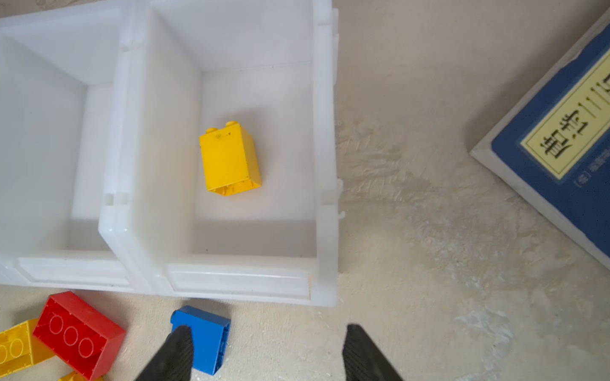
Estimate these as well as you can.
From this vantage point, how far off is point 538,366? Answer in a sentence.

In camera coordinates, point 538,366 has a depth of 19.6 centimeters.

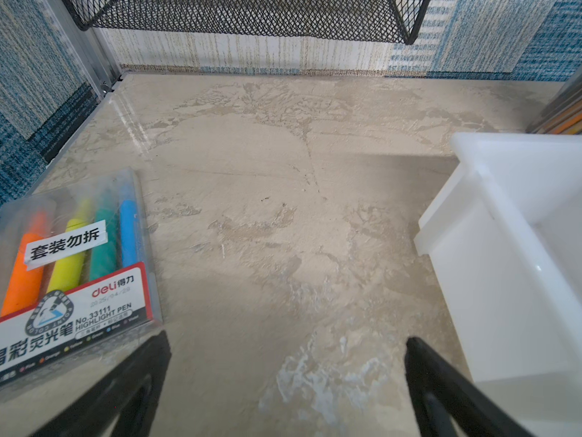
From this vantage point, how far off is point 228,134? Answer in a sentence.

In camera coordinates, point 228,134 has a depth of 27.6 centimeters.

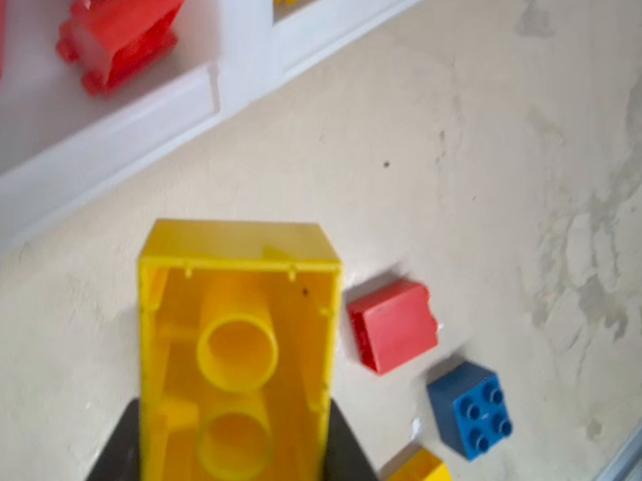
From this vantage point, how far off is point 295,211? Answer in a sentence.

In camera coordinates, point 295,211 has a depth of 23.2 centimeters.

